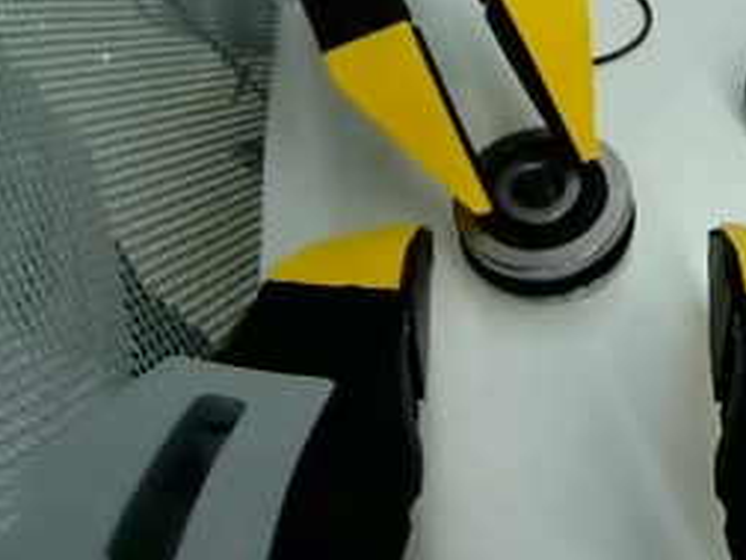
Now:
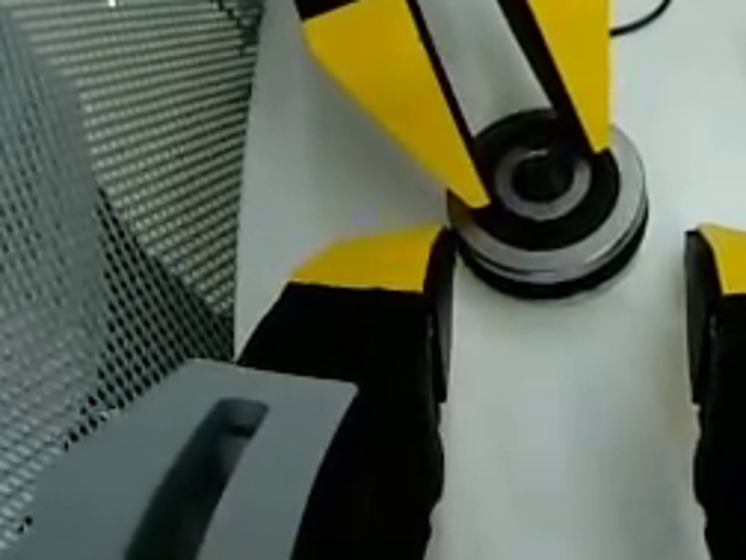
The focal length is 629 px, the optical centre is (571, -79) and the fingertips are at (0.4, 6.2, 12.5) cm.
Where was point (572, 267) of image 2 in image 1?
[566, 264]
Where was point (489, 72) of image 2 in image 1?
[489, 97]
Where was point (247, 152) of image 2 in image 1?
[263, 186]
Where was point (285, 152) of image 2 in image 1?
[302, 180]
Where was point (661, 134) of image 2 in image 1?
[643, 146]
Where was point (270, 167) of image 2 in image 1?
[288, 195]
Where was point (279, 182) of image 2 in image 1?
[298, 205]
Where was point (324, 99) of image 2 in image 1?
[340, 125]
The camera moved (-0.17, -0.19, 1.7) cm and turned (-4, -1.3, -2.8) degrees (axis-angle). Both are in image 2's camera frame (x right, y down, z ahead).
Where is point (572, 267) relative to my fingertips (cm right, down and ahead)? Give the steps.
Match in image 1: (566, 264)
Lens distortion: large, but it has little effect on this depth
Corrected for the turn = (566, 264) rotated by (4, 1.3, 2.8) degrees = (565, 209)
Disparity in y = 209 - 267 = -58 px
Pixels from centre = 209 - (-79) = 288 px
Depth = (focal length · move down - pixels from centre · move ahead) / disparity = (629 · (-0.19) - 288 · 1.7) / (-58) = (-119.51 - 489.6) / (-58) = -609.11 / (-58) = 10.5 cm
Right of the camera ≈ 0.0 cm
Down from the camera ≈ 6.4 cm
From the fingertips = (right, down, depth) - fingertips = (0.0, 6.4, 10.5) - (0.4, 6.2, 12.5) = (-0.4, 0.2, -2.0) cm
If I closed now, would that point be between the fingertips? yes
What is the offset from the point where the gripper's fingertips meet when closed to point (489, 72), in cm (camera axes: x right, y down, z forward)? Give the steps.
Match in image 1: (489, 97)
Lens distortion: too large to triangulate
Estimated depth ≈ 17.1 cm
Right of the camera = (x - centre x) · depth / focal length = (489 - 571) · 17.1 / 629 = -2.2 cm
Down from the camera = (y - centre y) · depth / focal length = (72 - (-79)) · 17.1 / 629 = 4.1 cm
From the fingertips = (right, down, depth) - fingertips = (-2.2, 4.1, 17.1) - (0.4, 6.2, 12.5) = (-2.6, -2.1, 4.6) cm
If I closed now, would that point be between the fingertips? no
